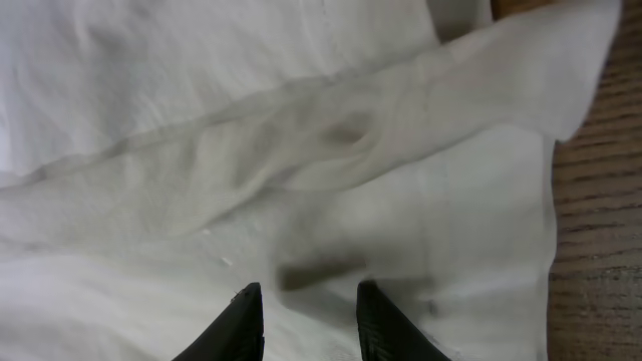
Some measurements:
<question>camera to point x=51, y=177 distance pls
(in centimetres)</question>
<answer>Its depth is about 11.6 cm.</answer>
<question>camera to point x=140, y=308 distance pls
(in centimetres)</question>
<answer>Its depth is about 12.6 cm.</answer>
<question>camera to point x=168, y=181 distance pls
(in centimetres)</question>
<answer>Its depth is about 10.2 cm.</answer>
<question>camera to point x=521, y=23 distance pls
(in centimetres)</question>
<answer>Its depth is about 6.3 cm.</answer>
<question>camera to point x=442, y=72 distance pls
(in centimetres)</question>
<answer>Its depth is about 7.1 cm.</answer>
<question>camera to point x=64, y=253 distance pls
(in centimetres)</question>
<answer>Its depth is about 12.5 cm.</answer>
